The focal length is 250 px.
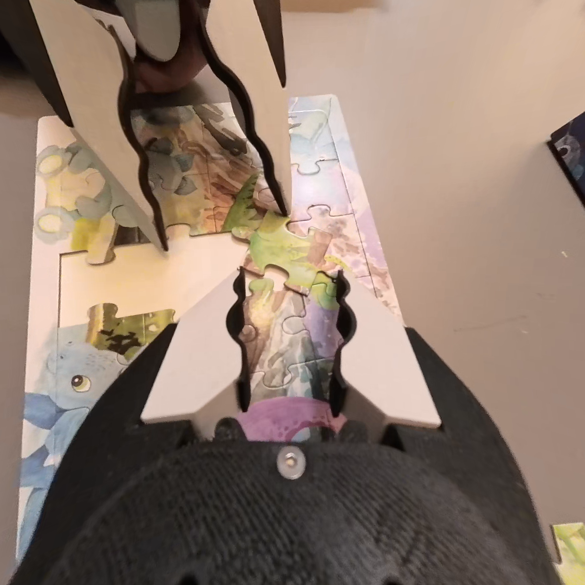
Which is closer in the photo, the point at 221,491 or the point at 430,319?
the point at 221,491

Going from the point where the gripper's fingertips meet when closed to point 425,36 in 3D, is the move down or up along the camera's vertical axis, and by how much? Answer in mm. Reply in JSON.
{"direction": "up", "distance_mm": 215}

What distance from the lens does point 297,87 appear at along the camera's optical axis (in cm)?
19.6

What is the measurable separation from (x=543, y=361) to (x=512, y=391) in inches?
1.19

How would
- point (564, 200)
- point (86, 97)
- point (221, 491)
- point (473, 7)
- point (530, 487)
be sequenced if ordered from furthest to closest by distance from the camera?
point (473, 7)
point (564, 200)
point (530, 487)
point (86, 97)
point (221, 491)

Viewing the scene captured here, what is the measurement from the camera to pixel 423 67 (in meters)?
0.21

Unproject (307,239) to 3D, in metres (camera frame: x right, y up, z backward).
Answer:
(0.010, 0.035, -0.165)

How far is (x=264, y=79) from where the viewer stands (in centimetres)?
12.0

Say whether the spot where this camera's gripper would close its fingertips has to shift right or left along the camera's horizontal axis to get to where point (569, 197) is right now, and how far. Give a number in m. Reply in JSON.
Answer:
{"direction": "right", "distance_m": 0.212}

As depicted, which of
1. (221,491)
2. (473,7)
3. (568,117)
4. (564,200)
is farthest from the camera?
(473,7)

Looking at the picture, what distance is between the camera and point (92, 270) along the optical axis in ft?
0.49

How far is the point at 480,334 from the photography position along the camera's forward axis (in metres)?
0.16

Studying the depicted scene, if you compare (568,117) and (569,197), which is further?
(568,117)

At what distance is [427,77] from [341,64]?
2.92 inches

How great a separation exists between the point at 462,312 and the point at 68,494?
0.19 m

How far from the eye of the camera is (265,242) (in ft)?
0.53

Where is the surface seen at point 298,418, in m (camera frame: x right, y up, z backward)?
(0.003, -0.070, -0.137)

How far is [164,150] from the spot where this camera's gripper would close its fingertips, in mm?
126

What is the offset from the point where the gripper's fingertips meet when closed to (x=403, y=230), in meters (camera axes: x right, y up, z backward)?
(0.078, 0.029, -0.019)

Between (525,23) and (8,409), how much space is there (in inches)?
19.67

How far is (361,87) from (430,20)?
112mm

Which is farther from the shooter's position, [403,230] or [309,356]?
[403,230]

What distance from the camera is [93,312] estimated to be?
14.4 centimetres

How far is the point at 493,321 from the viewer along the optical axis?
0.524 feet

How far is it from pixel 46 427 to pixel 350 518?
16.6 centimetres

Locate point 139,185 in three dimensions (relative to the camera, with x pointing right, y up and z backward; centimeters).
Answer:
(-7.5, 5.3, -12.1)

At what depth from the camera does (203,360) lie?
77 mm
